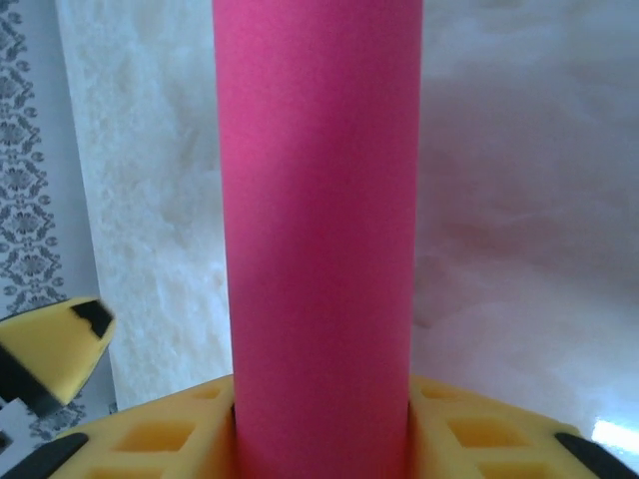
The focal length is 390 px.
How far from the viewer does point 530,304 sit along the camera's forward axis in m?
0.123

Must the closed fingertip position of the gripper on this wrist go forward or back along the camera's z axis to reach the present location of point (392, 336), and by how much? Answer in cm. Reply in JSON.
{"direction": "back", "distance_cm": 2.6}

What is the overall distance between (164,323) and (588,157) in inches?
14.38

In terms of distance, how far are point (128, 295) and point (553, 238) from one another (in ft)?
1.477

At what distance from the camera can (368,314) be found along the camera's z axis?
63 mm

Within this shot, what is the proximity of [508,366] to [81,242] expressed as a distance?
24.05 inches

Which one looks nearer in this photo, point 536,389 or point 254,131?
point 254,131

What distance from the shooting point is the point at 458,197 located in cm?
13.5

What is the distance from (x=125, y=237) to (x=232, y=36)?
0.420 meters

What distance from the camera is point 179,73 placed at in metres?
0.275

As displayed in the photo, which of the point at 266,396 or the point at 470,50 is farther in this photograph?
the point at 470,50

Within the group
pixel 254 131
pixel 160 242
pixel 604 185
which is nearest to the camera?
pixel 254 131

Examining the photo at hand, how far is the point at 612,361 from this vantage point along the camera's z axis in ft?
0.356

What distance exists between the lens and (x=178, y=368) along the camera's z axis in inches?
14.44

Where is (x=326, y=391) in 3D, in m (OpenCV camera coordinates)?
(0.001, 0.024, 0.064)

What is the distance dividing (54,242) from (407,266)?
626mm

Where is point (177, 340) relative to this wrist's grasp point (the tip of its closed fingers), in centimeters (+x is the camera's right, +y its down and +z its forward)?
(-13.1, 5.4, 26.5)

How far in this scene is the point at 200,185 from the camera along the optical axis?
10.88 inches

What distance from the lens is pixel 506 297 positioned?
12.8cm

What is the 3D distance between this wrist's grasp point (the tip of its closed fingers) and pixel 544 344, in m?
0.075

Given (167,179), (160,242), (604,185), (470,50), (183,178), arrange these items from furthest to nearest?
(160,242)
(167,179)
(183,178)
(470,50)
(604,185)

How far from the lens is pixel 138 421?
6.9cm

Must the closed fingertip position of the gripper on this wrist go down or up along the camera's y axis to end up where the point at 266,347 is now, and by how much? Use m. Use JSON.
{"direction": "up", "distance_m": 0.018}

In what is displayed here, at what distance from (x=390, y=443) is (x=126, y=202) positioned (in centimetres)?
40.5

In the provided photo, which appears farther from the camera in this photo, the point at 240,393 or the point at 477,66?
the point at 477,66

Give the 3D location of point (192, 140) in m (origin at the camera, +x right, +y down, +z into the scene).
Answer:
(-0.089, -0.073, 0.275)

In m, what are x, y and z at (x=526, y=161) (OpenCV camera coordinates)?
(0.062, -0.025, 0.117)
